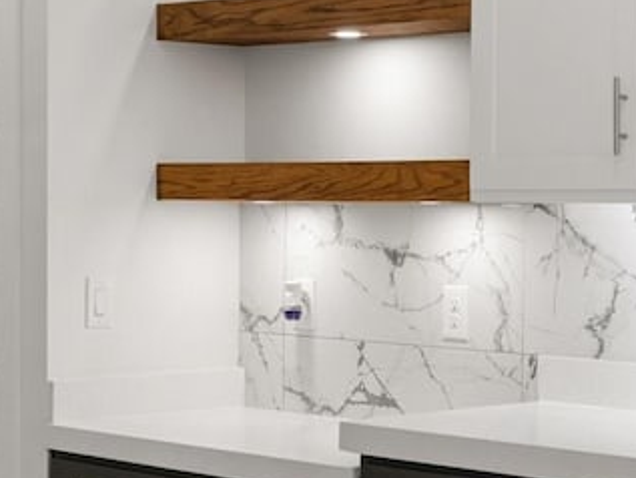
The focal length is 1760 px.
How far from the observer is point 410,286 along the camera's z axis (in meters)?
4.21

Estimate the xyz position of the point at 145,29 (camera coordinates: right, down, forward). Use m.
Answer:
(-0.43, -0.52, 4.38)

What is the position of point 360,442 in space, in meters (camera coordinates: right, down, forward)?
(0.08, 0.40, 3.49)

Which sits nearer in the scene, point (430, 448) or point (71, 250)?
point (430, 448)

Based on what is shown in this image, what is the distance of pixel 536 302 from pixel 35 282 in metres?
1.20

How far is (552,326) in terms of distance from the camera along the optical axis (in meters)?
3.93

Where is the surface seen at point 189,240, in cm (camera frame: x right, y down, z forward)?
(-33, 0, 448)

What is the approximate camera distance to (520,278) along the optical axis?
157 inches

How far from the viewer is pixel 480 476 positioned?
3266 mm

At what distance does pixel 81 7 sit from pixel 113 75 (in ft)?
0.61

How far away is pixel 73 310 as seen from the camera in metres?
4.23

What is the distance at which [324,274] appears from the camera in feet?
14.4

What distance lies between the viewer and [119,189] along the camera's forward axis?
14.2 feet

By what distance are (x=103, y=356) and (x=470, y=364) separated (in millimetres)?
900

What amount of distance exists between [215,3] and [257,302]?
79 cm

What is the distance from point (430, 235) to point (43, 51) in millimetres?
1019

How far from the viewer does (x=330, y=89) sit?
14.4 feet

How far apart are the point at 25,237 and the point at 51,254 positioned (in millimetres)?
115

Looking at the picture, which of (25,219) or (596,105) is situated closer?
(596,105)

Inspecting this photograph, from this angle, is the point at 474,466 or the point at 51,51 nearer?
the point at 474,466

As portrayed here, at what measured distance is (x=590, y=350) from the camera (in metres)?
3.86
